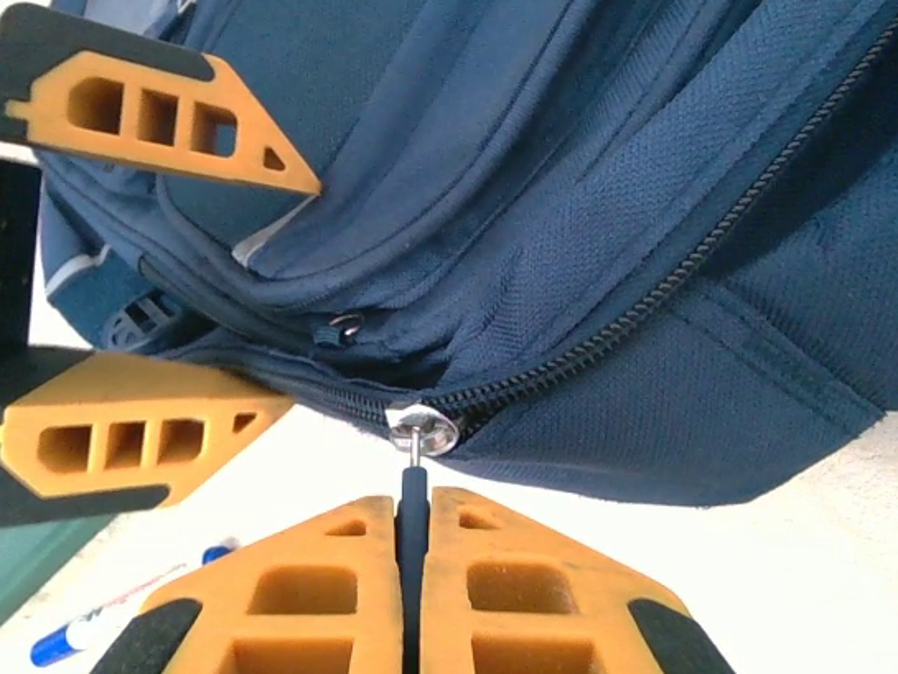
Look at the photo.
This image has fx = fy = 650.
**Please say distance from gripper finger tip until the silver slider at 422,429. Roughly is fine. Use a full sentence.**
The Euclidean distance from the gripper fingertips to the silver slider at 422,429 is 0.02 m.

